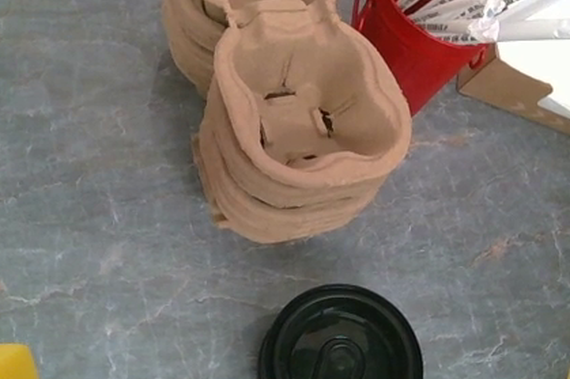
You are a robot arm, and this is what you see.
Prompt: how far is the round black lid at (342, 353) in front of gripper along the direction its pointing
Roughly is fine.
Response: approximately 17cm

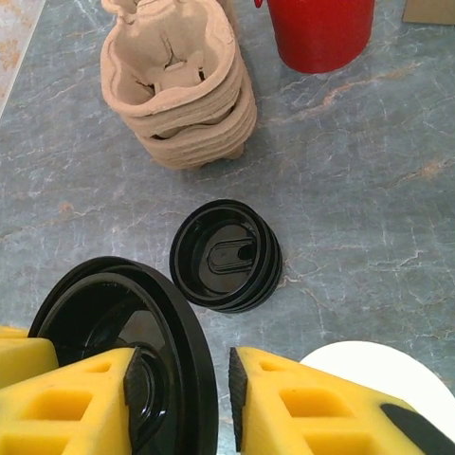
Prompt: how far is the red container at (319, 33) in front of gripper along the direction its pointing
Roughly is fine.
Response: approximately 30cm

